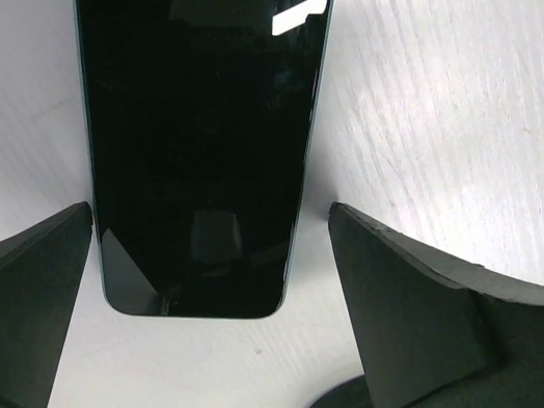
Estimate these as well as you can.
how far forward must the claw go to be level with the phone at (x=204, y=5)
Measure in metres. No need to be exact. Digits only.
0.02

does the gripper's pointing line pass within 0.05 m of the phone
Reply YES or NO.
NO

